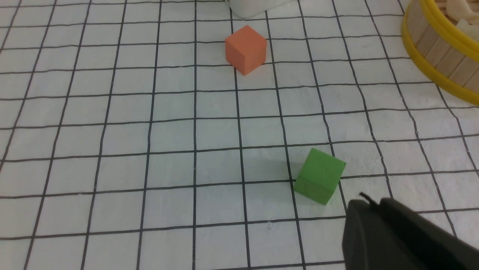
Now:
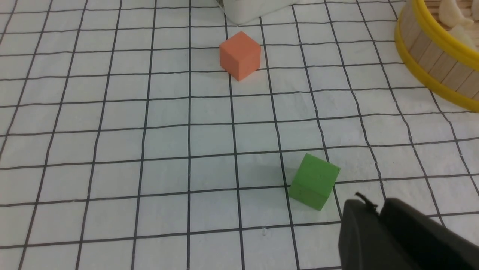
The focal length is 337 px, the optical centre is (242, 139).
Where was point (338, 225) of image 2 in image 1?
[343, 220]
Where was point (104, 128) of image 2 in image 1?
[110, 121]
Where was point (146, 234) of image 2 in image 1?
[152, 227]
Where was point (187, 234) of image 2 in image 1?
[193, 227]
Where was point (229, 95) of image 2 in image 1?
[234, 89]
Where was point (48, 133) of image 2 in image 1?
[54, 126]
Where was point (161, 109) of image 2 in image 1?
[166, 103]
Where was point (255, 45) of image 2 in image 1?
[261, 39]
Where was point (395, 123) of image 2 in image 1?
[401, 118]
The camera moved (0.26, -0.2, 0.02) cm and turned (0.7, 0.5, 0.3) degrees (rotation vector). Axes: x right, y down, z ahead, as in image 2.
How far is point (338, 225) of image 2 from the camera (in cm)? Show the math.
In image 1: (343, 220)
Lens distortion: small
Without the rotation = (343, 220) rotated by (-0.7, -0.5, -0.3) degrees = (341, 224)
Shift in x = 341 - 338 = 3 px, too small to triangulate
Estimated depth ≈ 32.5 cm
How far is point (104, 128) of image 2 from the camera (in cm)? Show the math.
In image 1: (110, 121)
Lens distortion: small
Without the rotation = (110, 121) rotated by (-0.7, -0.5, -0.3) degrees = (107, 126)
Shift in x = 107 - 104 = 3 px, too small to triangulate
Estimated depth ≈ 36.9 cm
